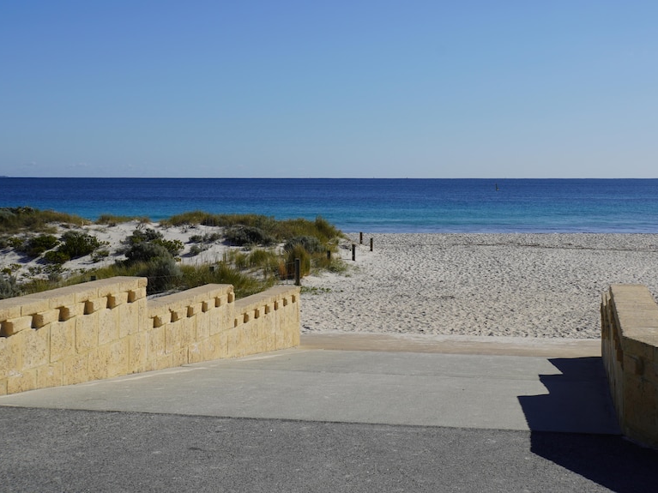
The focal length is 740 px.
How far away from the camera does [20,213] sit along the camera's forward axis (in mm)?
32352

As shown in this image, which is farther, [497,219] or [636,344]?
[497,219]

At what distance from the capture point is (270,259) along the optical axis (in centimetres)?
2360

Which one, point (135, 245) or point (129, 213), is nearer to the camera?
point (135, 245)

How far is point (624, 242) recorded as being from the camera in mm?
40203

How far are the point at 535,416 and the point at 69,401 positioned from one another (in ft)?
11.6

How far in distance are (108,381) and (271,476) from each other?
2923mm

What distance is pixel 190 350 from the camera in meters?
8.19

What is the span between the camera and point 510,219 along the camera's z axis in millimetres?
65828

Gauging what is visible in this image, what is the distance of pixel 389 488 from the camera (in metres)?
4.08

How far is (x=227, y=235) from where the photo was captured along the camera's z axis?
3084 centimetres

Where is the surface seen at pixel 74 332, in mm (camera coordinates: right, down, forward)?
(-2165, 729, 6288)

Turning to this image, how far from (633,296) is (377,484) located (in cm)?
449

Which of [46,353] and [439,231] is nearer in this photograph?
[46,353]

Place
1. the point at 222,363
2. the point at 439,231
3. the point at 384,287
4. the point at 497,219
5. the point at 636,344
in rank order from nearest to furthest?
the point at 636,344, the point at 222,363, the point at 384,287, the point at 439,231, the point at 497,219

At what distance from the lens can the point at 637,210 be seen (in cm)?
7840

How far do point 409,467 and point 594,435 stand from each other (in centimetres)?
159

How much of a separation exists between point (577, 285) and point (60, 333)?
63.8ft

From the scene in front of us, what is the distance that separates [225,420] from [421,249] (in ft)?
99.0

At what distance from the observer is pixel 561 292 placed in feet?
70.4

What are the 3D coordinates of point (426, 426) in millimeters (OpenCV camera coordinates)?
(691, 1272, 5217)

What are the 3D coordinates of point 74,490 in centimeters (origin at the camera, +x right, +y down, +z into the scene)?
(-135, 130, 392)

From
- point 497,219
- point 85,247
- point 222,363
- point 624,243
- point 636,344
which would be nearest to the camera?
point 636,344
